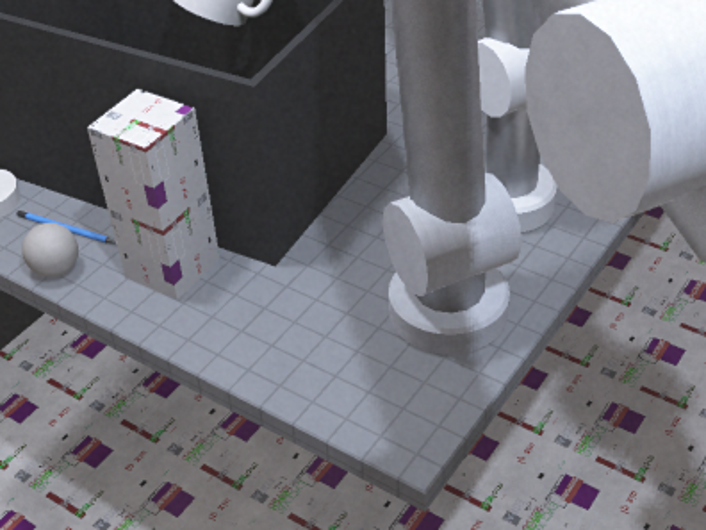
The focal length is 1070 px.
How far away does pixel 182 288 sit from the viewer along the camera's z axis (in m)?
1.09

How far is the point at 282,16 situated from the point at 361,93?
142 millimetres

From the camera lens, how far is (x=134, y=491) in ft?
5.45

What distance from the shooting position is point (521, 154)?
1099 millimetres

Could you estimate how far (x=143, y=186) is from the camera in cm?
100.0

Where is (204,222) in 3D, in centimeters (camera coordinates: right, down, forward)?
(-15.1, -4.3, 108.5)

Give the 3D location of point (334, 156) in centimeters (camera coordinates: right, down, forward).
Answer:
(-2.1, -11.8, 117.4)

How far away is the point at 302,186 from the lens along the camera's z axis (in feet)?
3.69

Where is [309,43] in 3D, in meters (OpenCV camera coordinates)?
(-0.043, -0.213, 1.046)

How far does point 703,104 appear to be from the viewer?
0.41 m

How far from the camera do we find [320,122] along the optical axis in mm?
1118

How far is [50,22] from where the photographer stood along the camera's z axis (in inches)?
49.48

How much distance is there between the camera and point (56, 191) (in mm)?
1231

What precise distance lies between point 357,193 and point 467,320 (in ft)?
0.86
